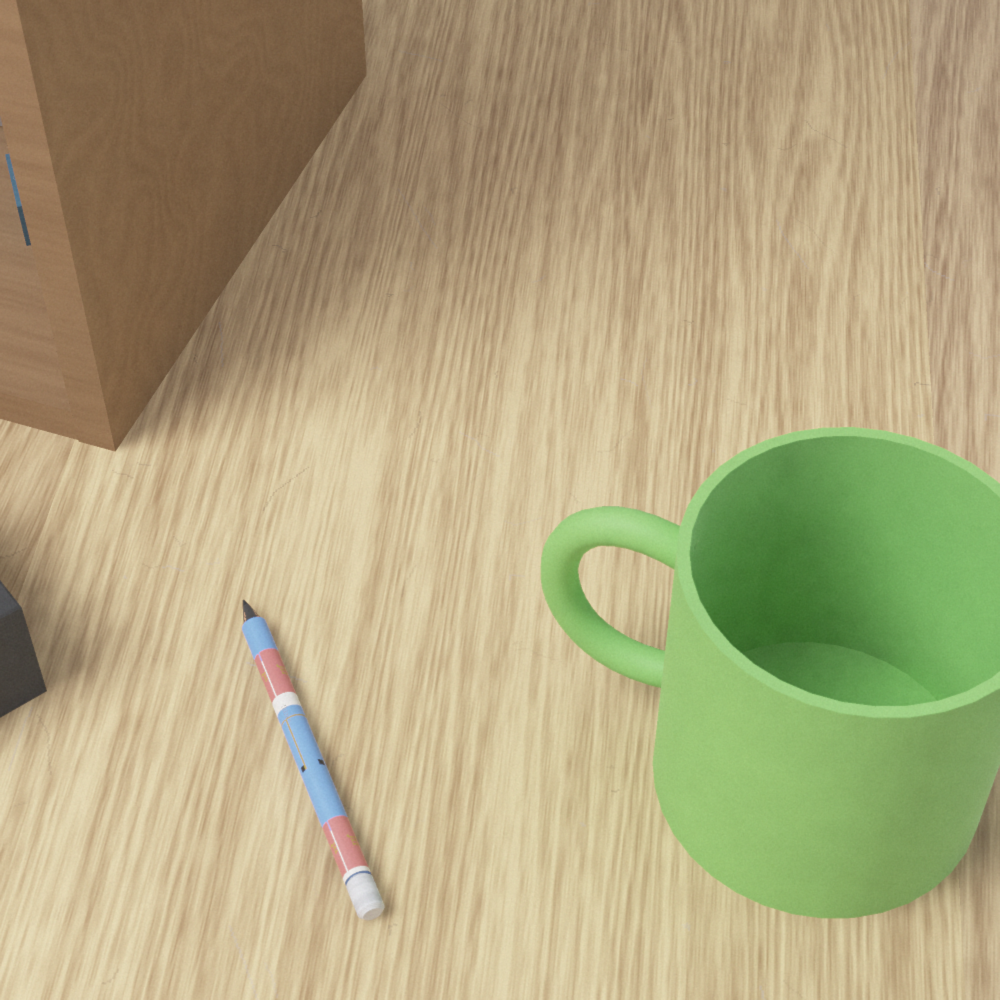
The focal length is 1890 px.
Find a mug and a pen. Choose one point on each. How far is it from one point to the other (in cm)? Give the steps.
Mug: at (828, 614), depth: about 51.3 cm
Pen: at (312, 767), depth: about 49.2 cm
Offset in the image plane: about 14.3 cm
Depth offset = 51.3 - 49.2 = 2.1 cm
Distance = sqrt(offset in the image plane^2 + depth offset^2) = sqrt(14.3^2 + 2.1^2) = 14.5 cm
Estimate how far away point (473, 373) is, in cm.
59.8
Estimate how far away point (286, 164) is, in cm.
64.8
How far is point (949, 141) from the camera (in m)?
0.677
